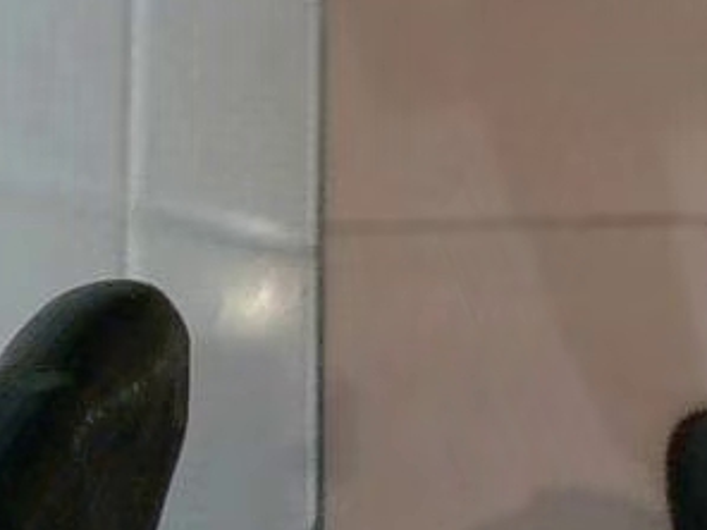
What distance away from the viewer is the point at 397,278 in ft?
2.258

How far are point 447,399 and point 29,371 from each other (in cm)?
60.5

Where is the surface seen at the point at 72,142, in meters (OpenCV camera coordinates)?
(-0.105, -0.046, 0.381)

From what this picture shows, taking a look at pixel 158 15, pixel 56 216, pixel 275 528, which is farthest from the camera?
pixel 275 528

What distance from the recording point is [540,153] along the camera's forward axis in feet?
2.191

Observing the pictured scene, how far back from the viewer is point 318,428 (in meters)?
0.678

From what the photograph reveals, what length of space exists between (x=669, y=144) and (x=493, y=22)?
0.150 m

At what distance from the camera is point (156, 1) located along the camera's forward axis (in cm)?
44.3

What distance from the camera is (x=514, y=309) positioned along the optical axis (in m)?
0.665

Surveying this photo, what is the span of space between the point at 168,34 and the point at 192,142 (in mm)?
54

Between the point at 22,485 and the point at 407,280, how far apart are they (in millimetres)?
621

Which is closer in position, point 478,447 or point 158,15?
point 158,15

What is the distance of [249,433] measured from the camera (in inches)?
22.21

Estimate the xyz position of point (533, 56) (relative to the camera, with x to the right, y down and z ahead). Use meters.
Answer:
(0.126, -0.145, 0.674)

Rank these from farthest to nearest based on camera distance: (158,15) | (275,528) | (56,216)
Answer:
(275,528), (158,15), (56,216)

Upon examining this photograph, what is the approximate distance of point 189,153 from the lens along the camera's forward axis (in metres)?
0.480

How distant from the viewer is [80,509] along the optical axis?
0.075 metres

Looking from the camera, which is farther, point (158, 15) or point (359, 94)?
point (359, 94)

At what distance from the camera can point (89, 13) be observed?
0.391m

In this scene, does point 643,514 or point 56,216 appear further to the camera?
point 643,514

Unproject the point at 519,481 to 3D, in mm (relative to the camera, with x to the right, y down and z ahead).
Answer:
(113, 147, 656)

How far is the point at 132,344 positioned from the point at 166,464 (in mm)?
15

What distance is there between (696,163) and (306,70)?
10.44 inches
